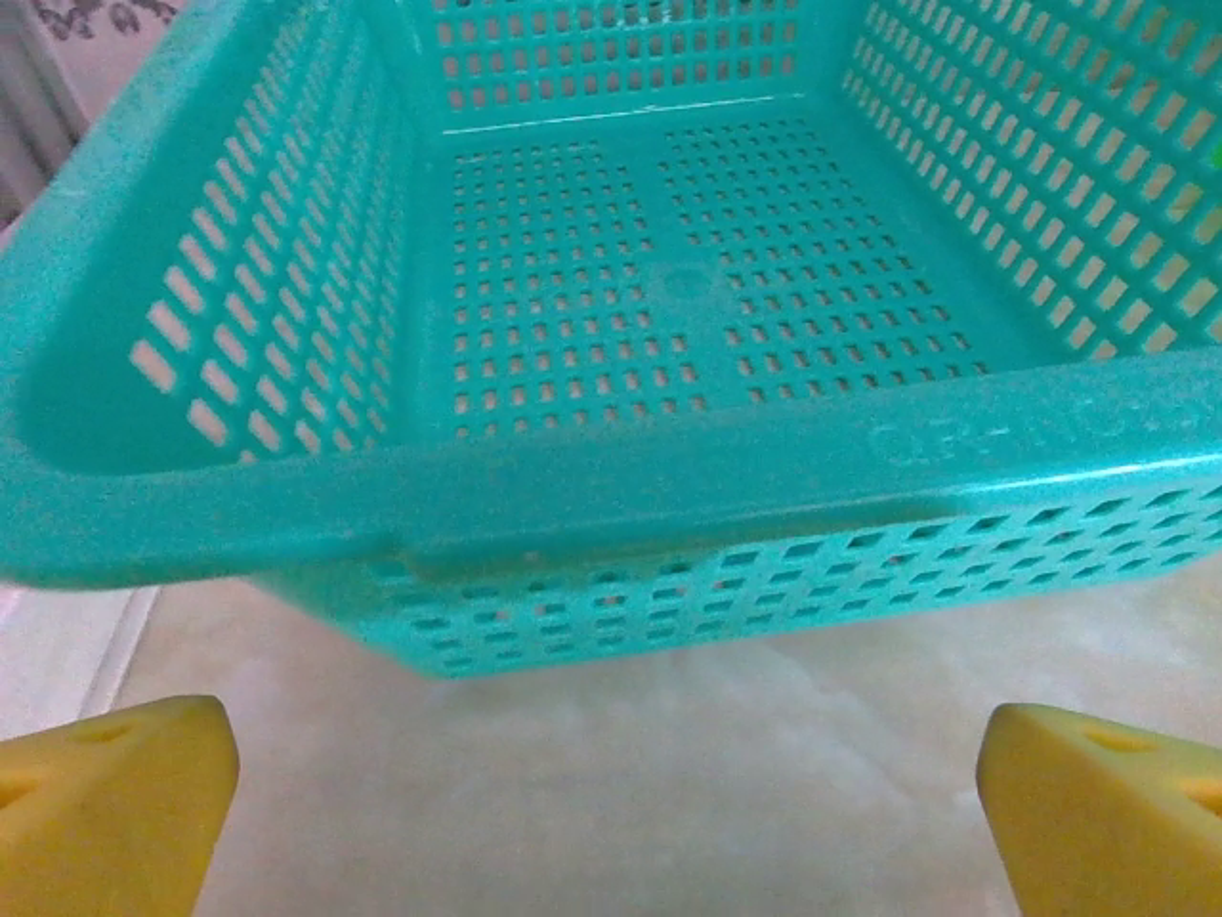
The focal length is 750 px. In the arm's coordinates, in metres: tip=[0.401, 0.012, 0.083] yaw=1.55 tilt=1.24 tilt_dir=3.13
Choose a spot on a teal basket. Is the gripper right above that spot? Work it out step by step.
Teal basket: at (531, 333)
Going straight down, the gripper lands at: (609, 896)
Offset right in the image ≈ -0.027 m
Offset up in the image ≈ 0.170 m
Image right, in the arm's axes = (cos(yaw), sin(yaw)) = (cos(1.55), sin(1.55)) = (0.021, 1.000)
Image up, in the arm's axes = (-sin(yaw), cos(yaw)) = (-1.000, 0.021)
Move = offset right · image right + offset up · image up = -0.027 · (0.021, 1.000) + 0.170 · (-1.000, 0.021) = (-0.171, -0.023) m
Goal = tip + move = (0.401, 0.012) + (-0.171, -0.023) = (0.230, -0.011) m
Length of the move = √((-0.171)² + (-0.023)²) = 0.173 m
Lined up (within 0.02 m)? 0.173 ≥ 0.02, so no
